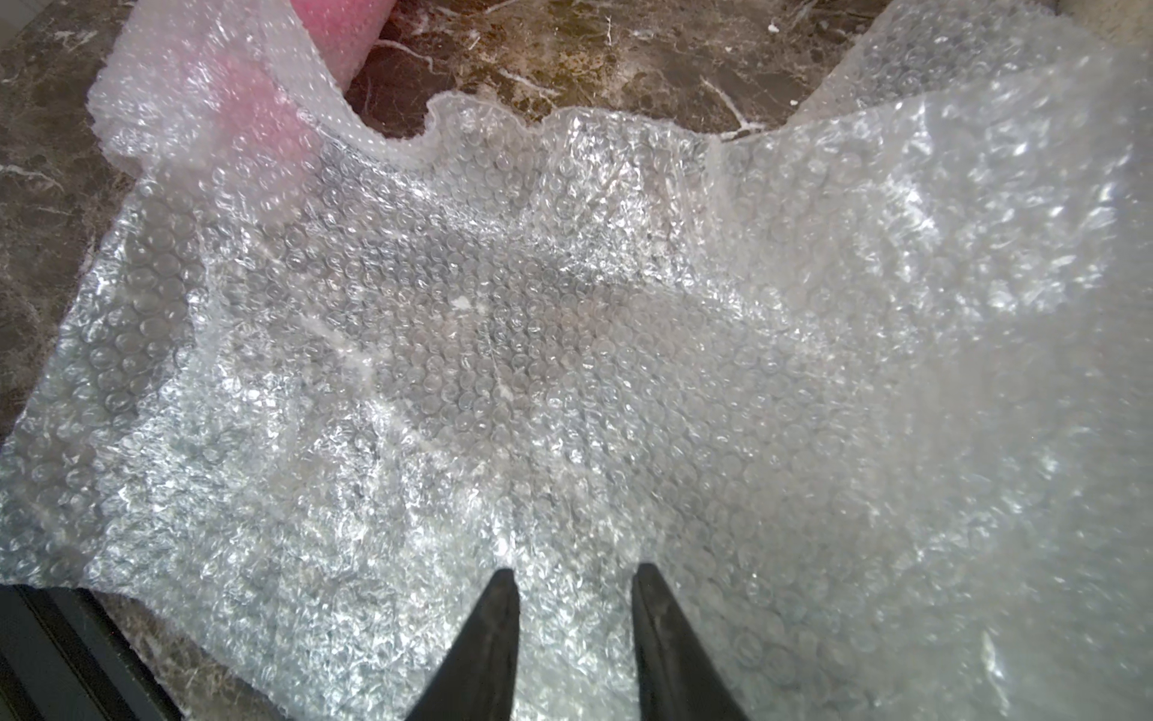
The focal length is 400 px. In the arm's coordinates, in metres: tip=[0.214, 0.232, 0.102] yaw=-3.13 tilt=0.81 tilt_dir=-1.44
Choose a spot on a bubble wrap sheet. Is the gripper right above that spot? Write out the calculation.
Bubble wrap sheet: at (778, 364)
Where the gripper would land: (600, 552)
Gap right in the picture ≈ 0.079 m
Gap up in the picture ≈ 0.071 m
Picture right, in the arm's axes = (cos(yaw), sin(yaw)) = (cos(-3.13), sin(-3.13)) = (-1.000, -0.012)
Picture up, in the arm's axes = (-sin(yaw), cos(yaw)) = (0.012, -1.000)
Move = gap right × picture right + gap up × picture up = 0.079 × (-1.000, -0.012) + 0.071 × (0.012, -1.000) = (-0.078, -0.072) m
Target = tip + move = (0.214, 0.232) + (-0.078, -0.072) = (0.136, 0.160) m
Length of the move = √((-0.078)² + (-0.072)²) = 0.106 m
Lined up (within 0.02 m)? 0.106 ≥ 0.02, so no
